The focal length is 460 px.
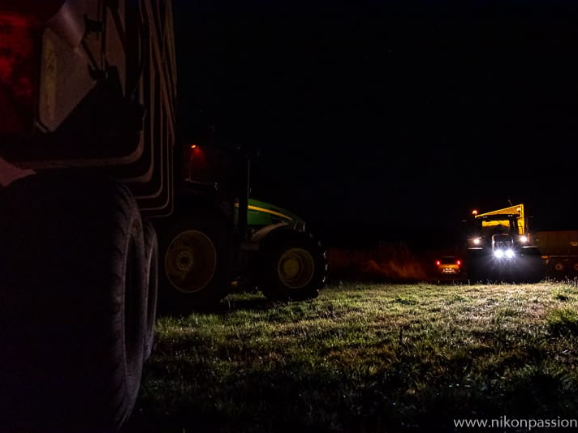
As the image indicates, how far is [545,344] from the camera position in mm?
4070

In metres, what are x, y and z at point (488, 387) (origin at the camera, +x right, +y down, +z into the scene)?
(1.27, 1.09, 2.93)

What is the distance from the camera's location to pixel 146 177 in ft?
8.46

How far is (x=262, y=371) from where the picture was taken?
132 inches

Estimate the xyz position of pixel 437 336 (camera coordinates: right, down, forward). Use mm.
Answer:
(1475, 1193, 4586)

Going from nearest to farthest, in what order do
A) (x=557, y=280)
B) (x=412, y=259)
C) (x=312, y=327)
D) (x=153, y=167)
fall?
(x=153, y=167) < (x=312, y=327) < (x=557, y=280) < (x=412, y=259)

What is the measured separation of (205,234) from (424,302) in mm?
3941

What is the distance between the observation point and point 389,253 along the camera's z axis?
2407 centimetres

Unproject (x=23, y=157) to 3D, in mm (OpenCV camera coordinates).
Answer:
(-1120, -248, 1949)

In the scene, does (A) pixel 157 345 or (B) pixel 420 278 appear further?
(B) pixel 420 278

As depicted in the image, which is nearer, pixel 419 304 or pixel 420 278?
pixel 419 304

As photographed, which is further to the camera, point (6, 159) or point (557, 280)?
point (557, 280)

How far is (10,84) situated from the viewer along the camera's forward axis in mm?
1405

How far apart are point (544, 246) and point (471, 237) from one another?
9.72 metres

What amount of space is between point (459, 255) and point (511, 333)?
13489 millimetres

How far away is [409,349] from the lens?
13.1 ft

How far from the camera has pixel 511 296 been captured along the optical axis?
27.7 feet

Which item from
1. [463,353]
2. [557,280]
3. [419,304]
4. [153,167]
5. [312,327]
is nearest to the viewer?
[153,167]

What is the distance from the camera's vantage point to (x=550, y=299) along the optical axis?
25.6 feet

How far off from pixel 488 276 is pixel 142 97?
13.7 meters

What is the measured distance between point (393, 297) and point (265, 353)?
5.16 m

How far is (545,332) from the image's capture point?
15.2 ft

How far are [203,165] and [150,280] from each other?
3.23 metres
